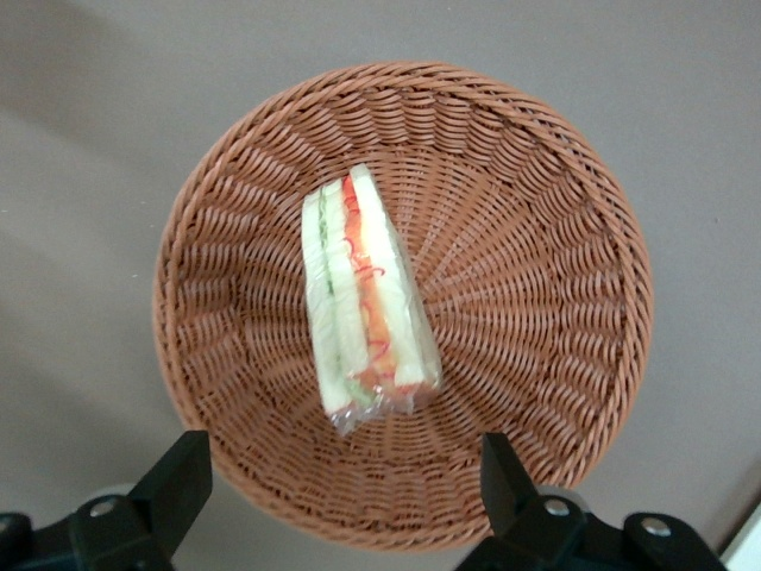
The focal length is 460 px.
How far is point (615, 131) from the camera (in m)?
0.301
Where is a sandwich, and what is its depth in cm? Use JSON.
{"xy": [363, 303], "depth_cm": 21.7}
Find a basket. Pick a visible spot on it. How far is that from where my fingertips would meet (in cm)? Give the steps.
Where the fingertips would meet: pixel (349, 439), depth ≈ 16.3 cm
Basket: pixel (535, 299), depth ≈ 30.3 cm
Forward = object depth − fingertip depth = 30.3 − 16.3 = 14.0 cm
Right of the fingertips ≈ 11.2 cm
Down from the fingertips ≈ -4.7 cm
Straight-line distance = √(forward² + right² + down²) = √(14.0² + 11.2² + (-4.7)²) = 18.5 cm
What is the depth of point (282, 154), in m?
0.282
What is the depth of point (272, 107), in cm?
25.7
